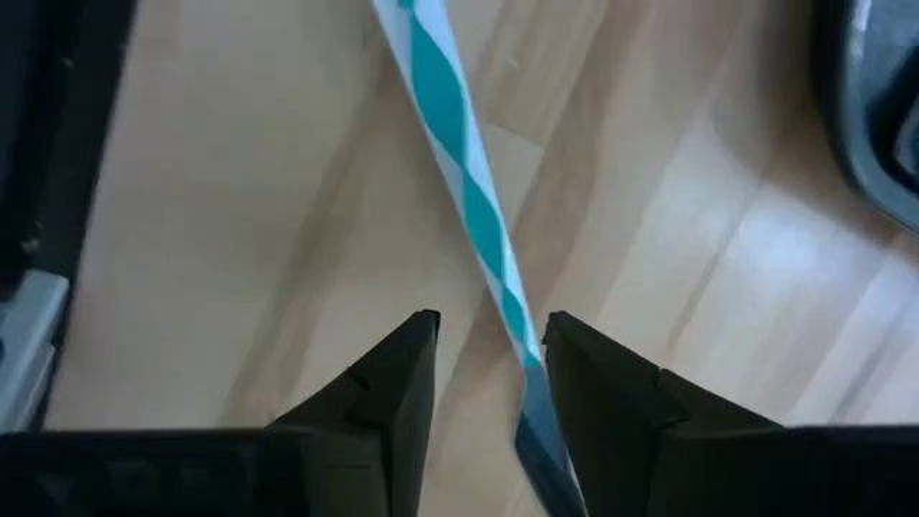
| shift to point the gripper at the teal-and-white striped straw near (460, 173) | 0.4 in left, then 1.3 in up |
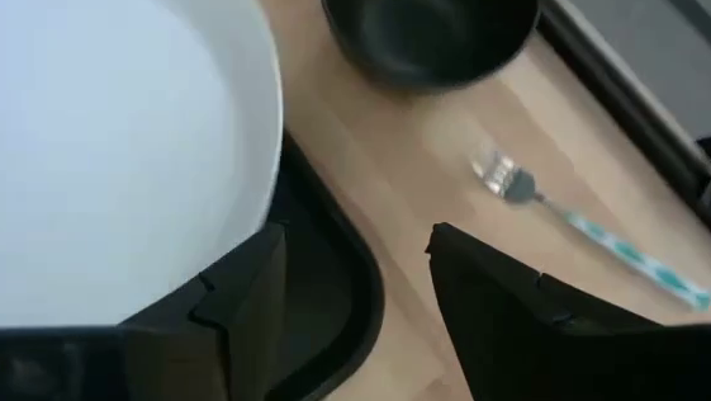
| shift to point the gripper at the plate near (76, 126) | 5.6 in left, then 0.2 in up |
